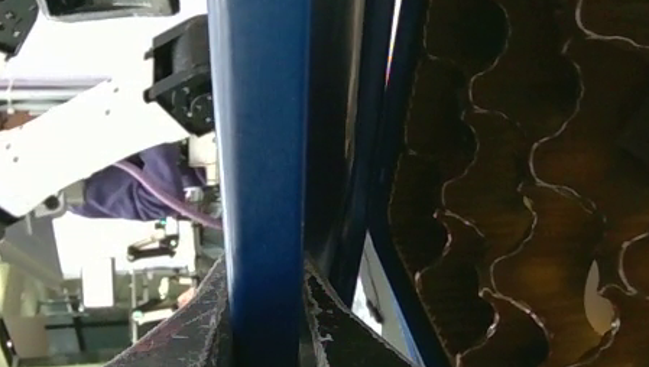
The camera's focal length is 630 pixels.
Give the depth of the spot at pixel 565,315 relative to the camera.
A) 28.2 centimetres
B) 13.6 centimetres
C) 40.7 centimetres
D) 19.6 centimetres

D)

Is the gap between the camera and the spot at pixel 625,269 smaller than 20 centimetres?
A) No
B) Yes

B)

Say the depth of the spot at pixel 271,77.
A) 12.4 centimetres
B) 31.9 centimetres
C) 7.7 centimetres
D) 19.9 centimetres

C)

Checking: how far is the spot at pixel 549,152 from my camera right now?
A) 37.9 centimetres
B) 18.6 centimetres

B)

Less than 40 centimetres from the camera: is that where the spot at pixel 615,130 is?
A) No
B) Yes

B)

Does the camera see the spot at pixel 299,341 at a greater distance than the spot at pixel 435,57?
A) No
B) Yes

A)

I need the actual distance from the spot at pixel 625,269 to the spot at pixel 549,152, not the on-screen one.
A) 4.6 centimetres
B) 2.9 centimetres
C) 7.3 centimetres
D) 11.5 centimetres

A)

